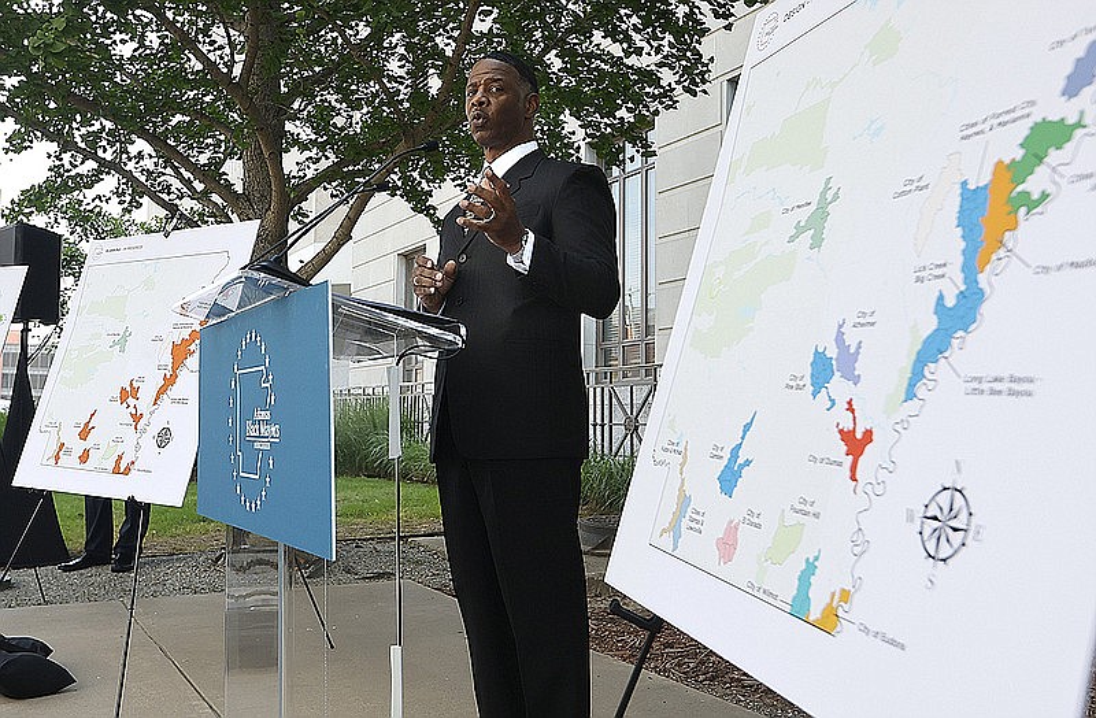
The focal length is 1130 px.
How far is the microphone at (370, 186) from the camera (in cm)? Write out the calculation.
Opposite edges: (266, 273), (439, 140)
Physical span across the line of sight ≈ 42.1 cm
Span in the image = √((439 − 266)² + (273 − 140)²) = 218 px
Distance = focal length × physical span ÷ span in the image = 1130 × 42.1 ÷ 218 = 218.2 cm
